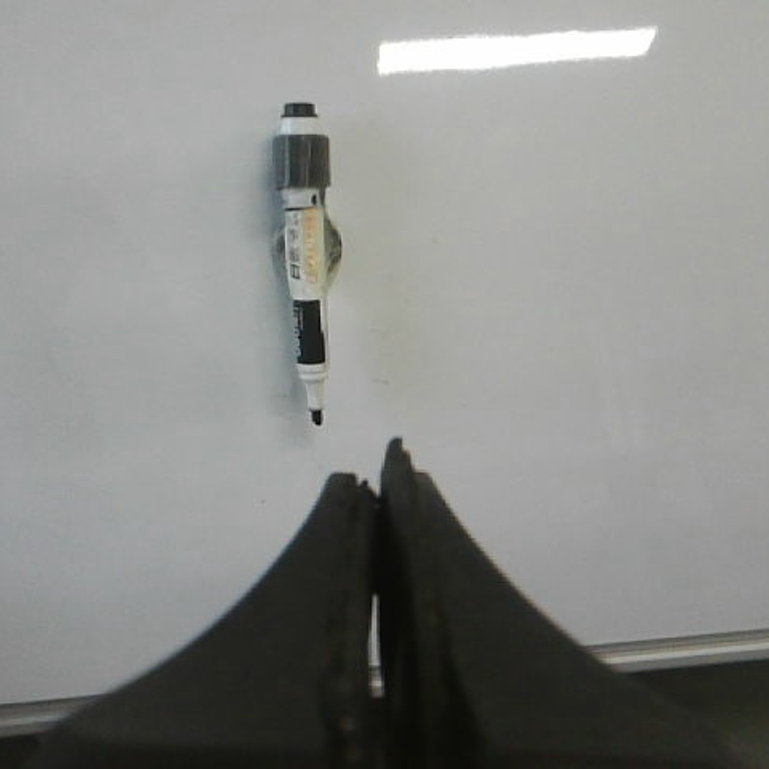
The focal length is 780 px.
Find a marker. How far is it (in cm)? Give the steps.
Pixel: (308, 239)
Edge pixels: (302, 102), (318, 424)
Apparent size = √((318 − 302)² + (424 − 102)²) = 322 px
Physical size ≈ 14.3 cm
Depth = focal length × physical size / apparent size = 780 × 14.3 / 322 = 34.6 cm
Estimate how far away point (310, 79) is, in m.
0.335
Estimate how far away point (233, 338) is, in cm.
36.5
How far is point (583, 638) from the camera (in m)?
0.423
